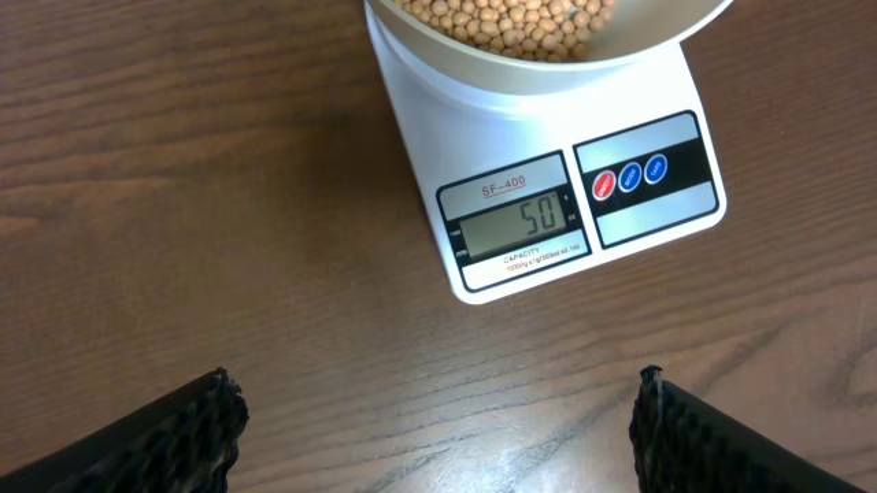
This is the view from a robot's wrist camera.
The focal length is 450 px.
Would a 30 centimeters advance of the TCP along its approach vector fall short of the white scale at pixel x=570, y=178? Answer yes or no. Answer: No.
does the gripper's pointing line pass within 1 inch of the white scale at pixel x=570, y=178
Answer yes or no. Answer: No.
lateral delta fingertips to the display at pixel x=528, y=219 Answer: Right by 1.7 inches.
